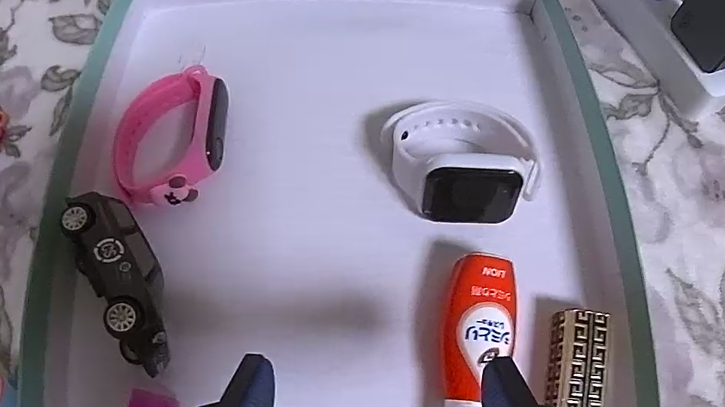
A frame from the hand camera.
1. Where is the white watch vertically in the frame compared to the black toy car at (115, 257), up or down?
up
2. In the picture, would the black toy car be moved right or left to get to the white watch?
right
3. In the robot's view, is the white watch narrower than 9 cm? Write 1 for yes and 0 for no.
1
